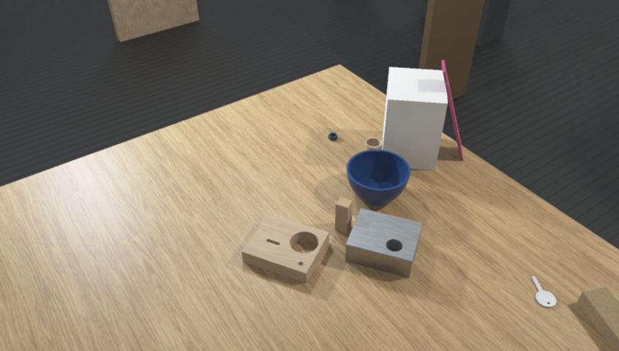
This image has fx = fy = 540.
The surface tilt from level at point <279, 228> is 0°.
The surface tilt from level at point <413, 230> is 0°.
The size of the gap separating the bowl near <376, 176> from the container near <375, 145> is 60mm.
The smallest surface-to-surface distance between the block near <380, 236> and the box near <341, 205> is 12mm.
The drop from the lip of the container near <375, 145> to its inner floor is 14mm.
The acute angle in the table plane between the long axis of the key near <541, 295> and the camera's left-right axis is 66°.
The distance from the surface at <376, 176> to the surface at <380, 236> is 174mm.
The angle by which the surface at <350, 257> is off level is 90°.
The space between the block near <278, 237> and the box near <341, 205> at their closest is 27mm.
